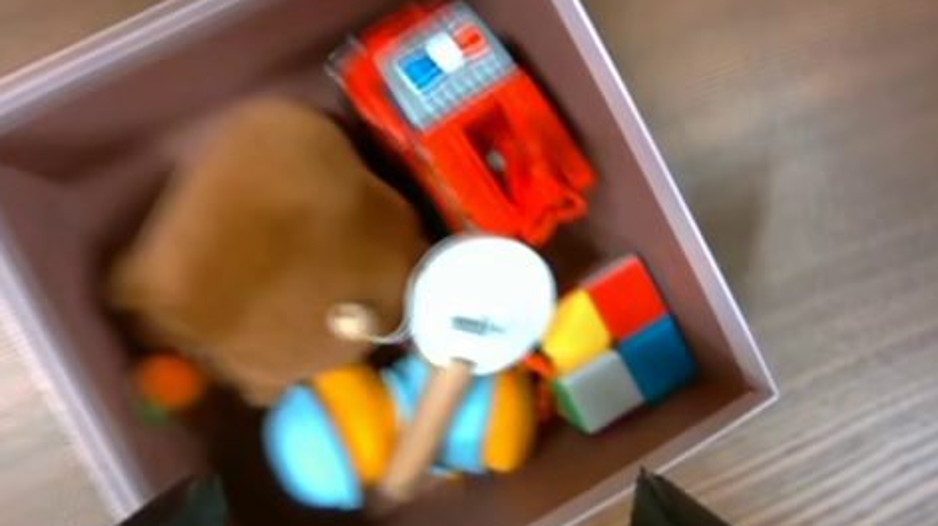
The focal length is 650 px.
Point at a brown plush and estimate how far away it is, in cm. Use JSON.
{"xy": [277, 238], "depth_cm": 20.1}
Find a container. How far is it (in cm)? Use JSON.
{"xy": [38, 156], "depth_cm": 22.1}
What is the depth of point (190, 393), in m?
0.255
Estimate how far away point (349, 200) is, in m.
0.208
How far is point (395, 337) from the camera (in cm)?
22.2
